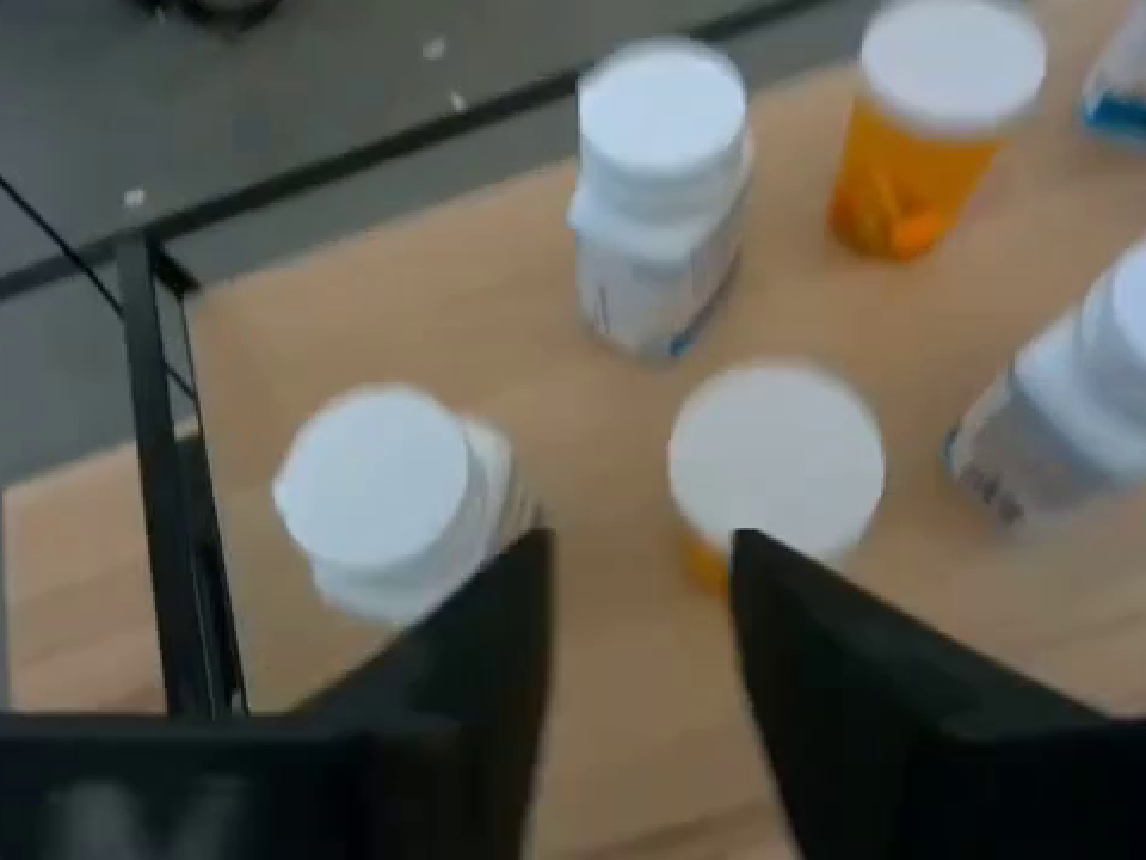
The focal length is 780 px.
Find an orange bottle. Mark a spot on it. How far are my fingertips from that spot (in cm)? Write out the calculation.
Where the fingertips would meet: at (652, 571), depth ~ 11.0 cm
Orange bottle: at (777, 467), depth ~ 16.2 cm
Ahead = object depth - fingertip depth = 16.2 - 11.0 = 5.2 cm
Right of the fingertips ~ 3.1 cm
Down from the fingertips ~ -1.3 cm
Total distance = sqrt(ahead**2 + right**2 + down**2) = sqrt(5.2**2 + 3.1**2 + (-1.3)**2) = 6.2 cm
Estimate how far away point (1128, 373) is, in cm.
14.8
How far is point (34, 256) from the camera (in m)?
1.619
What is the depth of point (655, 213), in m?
0.186
